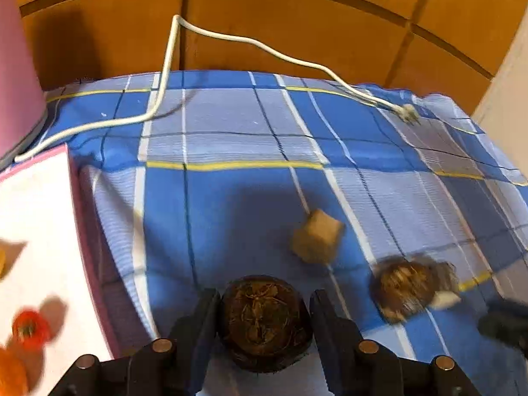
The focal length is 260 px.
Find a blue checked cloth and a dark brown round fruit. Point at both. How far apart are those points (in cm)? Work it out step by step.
Blue checked cloth: pixel (223, 206), depth ≈ 19.7 cm
Dark brown round fruit: pixel (265, 322), depth ≈ 10.1 cm
Gap across the image ≈ 6.1 cm
Depth gap = 19.7 − 10.1 = 9.6 cm
Total distance = √(gap across the image² + depth gap²) = √(6.1² + 9.6²) = 11.4 cm
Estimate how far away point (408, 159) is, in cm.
30.0
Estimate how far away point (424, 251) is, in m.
0.216
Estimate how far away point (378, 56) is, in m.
0.382
